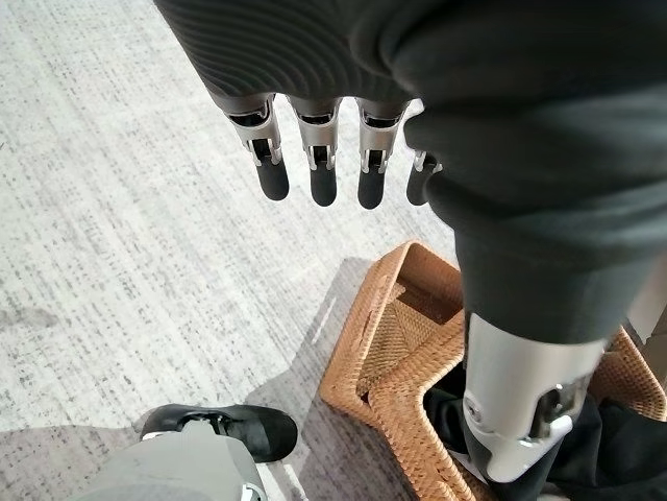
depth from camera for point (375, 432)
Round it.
52 cm

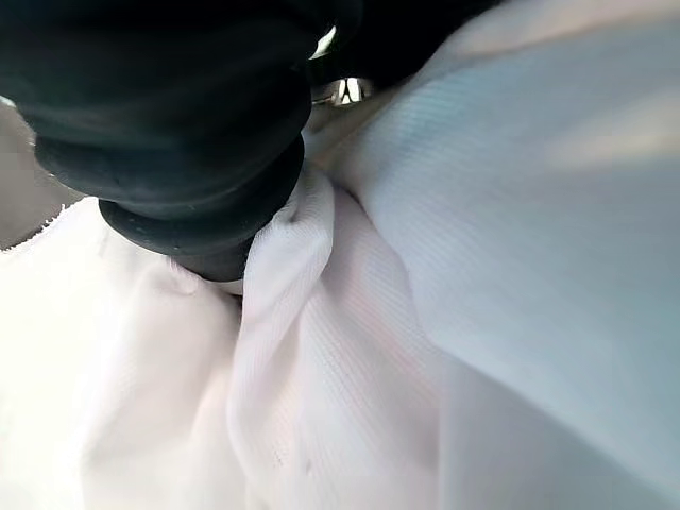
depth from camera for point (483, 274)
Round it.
6 cm

